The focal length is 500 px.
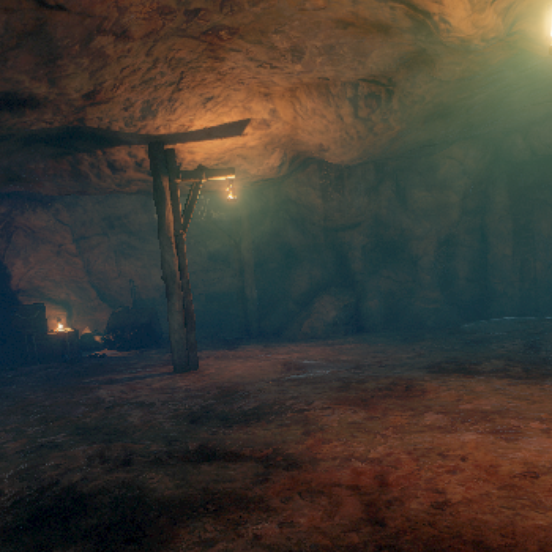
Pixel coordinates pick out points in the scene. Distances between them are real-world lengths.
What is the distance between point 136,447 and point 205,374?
4.69 meters

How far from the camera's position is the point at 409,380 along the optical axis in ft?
24.0

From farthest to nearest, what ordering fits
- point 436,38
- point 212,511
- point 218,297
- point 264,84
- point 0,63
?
1. point 218,297
2. point 264,84
3. point 436,38
4. point 0,63
5. point 212,511

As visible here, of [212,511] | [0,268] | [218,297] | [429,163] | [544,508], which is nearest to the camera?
[544,508]

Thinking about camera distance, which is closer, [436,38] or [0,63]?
[0,63]

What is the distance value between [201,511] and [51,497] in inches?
56.3

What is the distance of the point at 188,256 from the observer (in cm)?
1923

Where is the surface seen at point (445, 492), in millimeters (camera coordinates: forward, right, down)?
(3809, 1330, 1717)

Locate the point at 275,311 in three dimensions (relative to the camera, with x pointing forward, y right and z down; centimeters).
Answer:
(1643, -6, 127)

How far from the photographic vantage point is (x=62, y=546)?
342cm

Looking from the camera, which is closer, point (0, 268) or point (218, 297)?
point (0, 268)

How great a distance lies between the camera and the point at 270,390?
7802 millimetres

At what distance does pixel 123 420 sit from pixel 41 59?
4922 mm

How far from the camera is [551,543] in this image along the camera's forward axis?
3027 millimetres

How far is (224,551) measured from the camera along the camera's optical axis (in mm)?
3193

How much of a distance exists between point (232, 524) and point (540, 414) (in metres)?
3.92

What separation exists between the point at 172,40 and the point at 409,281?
34.5 ft

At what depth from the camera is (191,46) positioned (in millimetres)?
8387

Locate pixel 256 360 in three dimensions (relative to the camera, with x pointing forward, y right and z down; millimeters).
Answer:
(11145, -460, 1953)

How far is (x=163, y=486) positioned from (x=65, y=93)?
6479mm

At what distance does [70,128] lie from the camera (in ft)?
32.4

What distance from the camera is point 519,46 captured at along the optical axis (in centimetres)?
827

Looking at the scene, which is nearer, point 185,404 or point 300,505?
point 300,505
